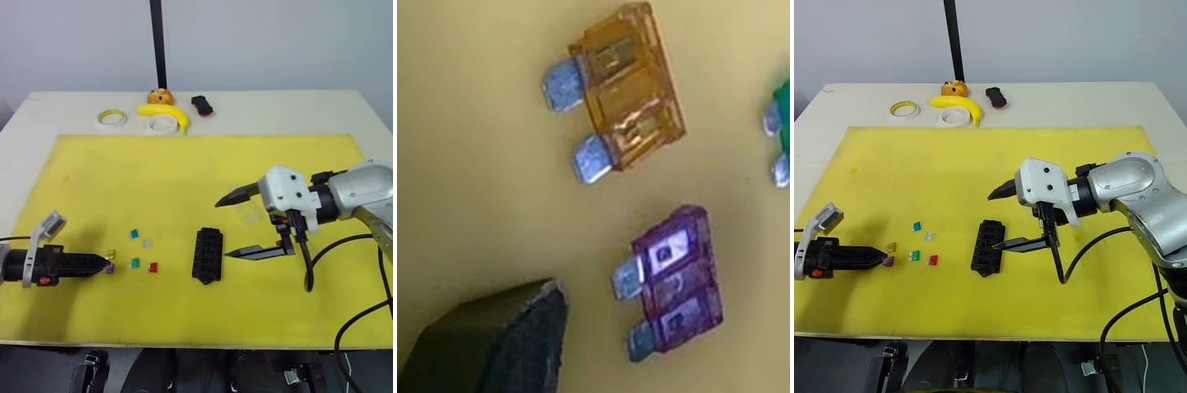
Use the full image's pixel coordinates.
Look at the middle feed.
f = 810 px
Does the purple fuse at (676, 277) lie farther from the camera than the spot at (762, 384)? no
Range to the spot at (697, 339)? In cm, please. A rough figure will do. about 12 centimetres
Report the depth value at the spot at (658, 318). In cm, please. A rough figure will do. about 11 centimetres
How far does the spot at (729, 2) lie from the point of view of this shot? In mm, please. about 124 millimetres
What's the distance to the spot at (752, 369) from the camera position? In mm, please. about 128 millimetres
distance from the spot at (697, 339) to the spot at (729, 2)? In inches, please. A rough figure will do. about 2 inches
